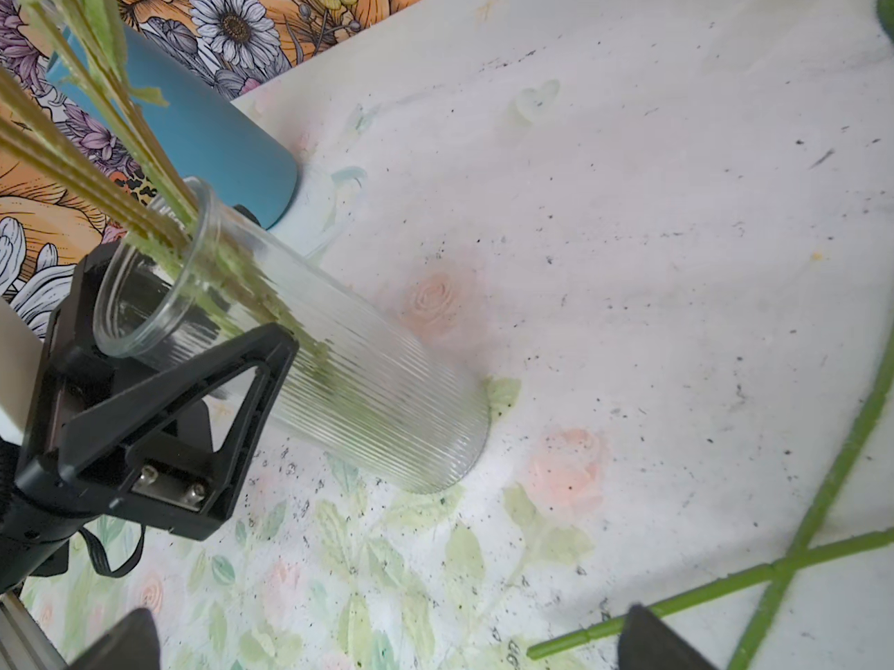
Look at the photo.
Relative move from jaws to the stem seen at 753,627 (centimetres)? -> right 14.8, down 8.7 and forward 6.3
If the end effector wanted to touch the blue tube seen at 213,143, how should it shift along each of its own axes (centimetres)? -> left 16.6, up 6.5 and forward 40.7
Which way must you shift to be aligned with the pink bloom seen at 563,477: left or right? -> right
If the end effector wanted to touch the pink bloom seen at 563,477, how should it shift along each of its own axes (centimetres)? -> right 9.4, down 7.8 and forward 13.9
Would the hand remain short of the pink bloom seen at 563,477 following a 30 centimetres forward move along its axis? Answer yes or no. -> No
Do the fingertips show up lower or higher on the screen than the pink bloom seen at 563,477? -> Lower
